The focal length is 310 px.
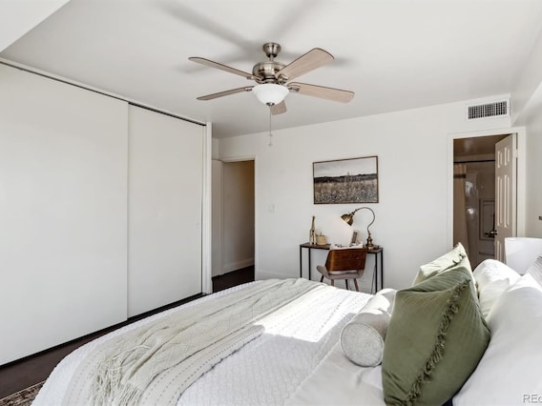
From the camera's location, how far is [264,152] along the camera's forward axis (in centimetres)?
483

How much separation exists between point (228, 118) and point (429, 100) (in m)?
2.43

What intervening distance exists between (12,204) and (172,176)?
1644mm

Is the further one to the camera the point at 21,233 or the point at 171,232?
the point at 171,232

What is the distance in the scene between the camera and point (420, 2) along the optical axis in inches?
68.2

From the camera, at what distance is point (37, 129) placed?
2641mm

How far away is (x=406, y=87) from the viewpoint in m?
2.97

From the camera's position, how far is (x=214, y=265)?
207 inches

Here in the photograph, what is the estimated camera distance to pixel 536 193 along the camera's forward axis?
103 inches

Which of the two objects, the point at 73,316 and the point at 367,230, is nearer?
the point at 73,316

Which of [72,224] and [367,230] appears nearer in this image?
[72,224]

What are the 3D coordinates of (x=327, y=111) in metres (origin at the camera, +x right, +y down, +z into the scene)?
(0.69, -1.12, 3.74)

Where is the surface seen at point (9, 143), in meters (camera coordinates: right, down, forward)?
(-2.06, -0.47, 2.48)

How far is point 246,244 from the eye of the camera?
20.2 ft

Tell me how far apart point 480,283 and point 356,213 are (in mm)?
2537

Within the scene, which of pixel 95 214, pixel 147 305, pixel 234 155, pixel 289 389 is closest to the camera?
pixel 289 389

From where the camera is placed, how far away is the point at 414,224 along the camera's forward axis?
3660 millimetres

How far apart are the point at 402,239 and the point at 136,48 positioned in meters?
3.36

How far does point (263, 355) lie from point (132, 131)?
2968 millimetres

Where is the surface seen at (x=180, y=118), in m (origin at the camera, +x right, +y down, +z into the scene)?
(-1.16, -1.09, 4.00)

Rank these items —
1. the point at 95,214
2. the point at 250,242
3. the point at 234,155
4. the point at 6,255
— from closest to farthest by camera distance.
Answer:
1. the point at 6,255
2. the point at 95,214
3. the point at 234,155
4. the point at 250,242

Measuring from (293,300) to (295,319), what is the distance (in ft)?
0.95

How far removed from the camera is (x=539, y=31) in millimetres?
1964
